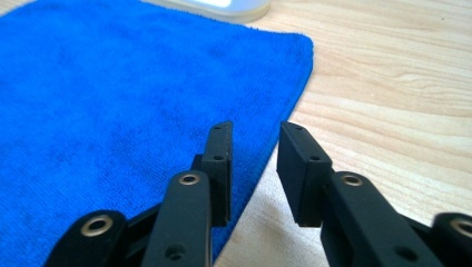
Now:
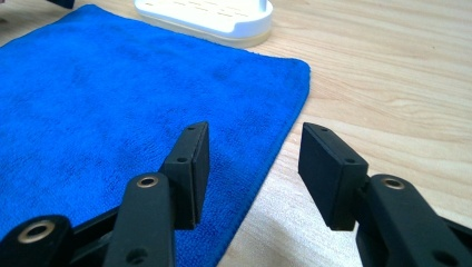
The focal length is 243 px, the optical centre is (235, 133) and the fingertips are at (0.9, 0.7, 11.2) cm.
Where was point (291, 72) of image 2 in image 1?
[292, 48]
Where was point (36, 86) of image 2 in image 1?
[19, 68]
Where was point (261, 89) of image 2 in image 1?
[261, 66]
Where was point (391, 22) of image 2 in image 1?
out of view
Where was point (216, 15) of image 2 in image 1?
out of view
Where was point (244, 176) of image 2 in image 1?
[247, 157]
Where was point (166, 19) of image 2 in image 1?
out of view
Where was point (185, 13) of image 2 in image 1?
out of view
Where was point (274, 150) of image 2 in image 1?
[277, 130]
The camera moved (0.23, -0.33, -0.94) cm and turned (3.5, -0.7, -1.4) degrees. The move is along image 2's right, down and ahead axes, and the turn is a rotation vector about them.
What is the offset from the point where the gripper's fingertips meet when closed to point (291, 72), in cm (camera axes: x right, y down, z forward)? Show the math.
Same point in image 1: (292, 48)
Lens distortion: small
Corrected for the turn = (292, 48) rotated by (-3.5, 0.7, 1.4) degrees = (296, 66)
Shift in y = 66 − 72 = -6 px, too small to triangulate
Estimated depth ≈ 20.2 cm
Right of the camera = (x − centre x) × depth / focal length = (291 − 235) × 20.2 / 243 = 4.7 cm
Down from the camera = (y − centre y) × depth / focal length = (72 − 133) × 20.2 / 243 = -5.1 cm
From the fingertips = (right, down, depth) − fingertips = (4.7, -5.1, 20.2) − (0.9, 0.7, 11.2) = (3.8, -5.8, 9.0) cm
Is that point where the fingertips would close? no
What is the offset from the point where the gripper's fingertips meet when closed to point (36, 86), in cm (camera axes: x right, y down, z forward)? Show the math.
Same point in image 1: (19, 68)
Lens distortion: small
Corrected for the turn = (19, 68) rotated by (-3.5, 0.7, 1.4) degrees = (29, 79)
Shift in x = 29 − 36 = -7 px, too small to triangulate
Estimated depth ≈ 20.0 cm
Right of the camera ≈ -16.6 cm
Down from the camera ≈ -3.9 cm
From the fingertips = (right, down, depth) − fingertips = (-16.6, -3.9, 20.0) − (0.9, 0.7, 11.2) = (-17.5, -4.6, 8.8) cm
Is that point where the fingertips would close? no
